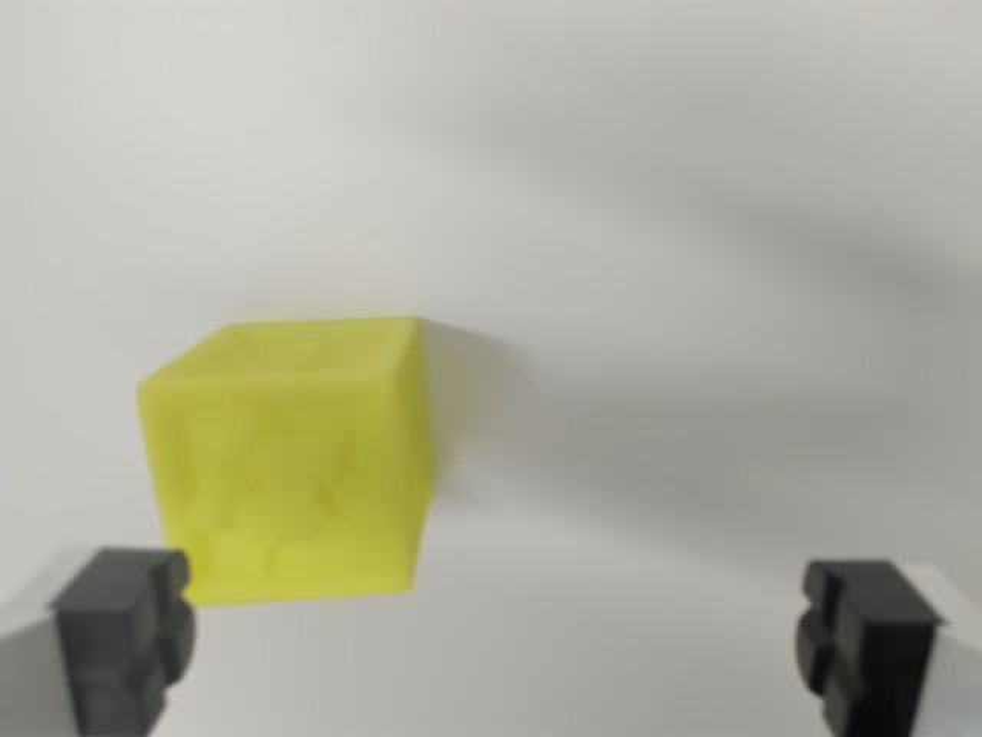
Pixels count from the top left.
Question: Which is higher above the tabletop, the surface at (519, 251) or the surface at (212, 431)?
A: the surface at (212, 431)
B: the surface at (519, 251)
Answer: A

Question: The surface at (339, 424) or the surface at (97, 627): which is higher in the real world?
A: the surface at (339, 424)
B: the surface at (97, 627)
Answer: B

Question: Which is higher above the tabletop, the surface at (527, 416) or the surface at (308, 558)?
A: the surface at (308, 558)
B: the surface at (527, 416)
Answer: A

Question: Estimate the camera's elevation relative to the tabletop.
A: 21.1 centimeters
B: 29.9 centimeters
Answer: A

